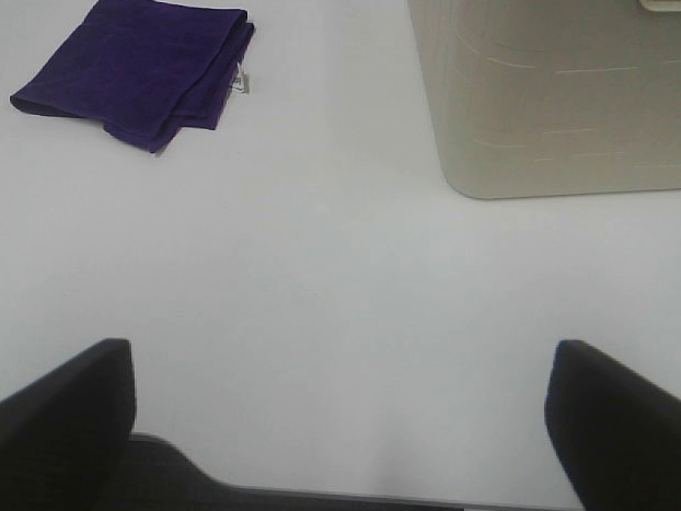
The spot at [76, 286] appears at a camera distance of 38.0 centimetres.
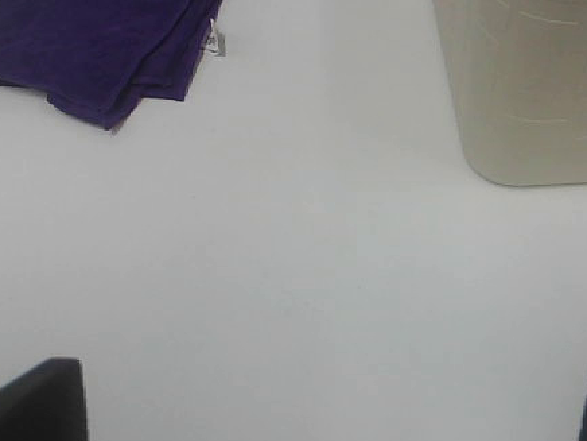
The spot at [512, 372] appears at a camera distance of 34.0 centimetres.
